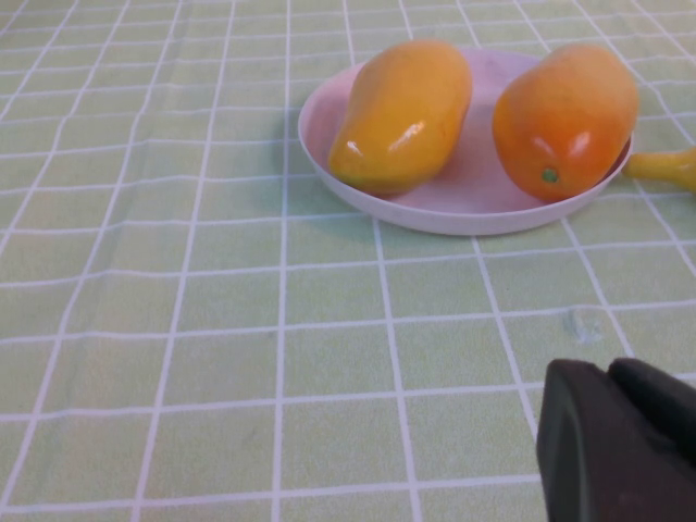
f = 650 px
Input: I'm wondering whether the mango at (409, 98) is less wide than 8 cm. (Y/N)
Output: Y.
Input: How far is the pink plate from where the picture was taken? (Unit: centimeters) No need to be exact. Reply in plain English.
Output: The camera is 36 cm from the pink plate.
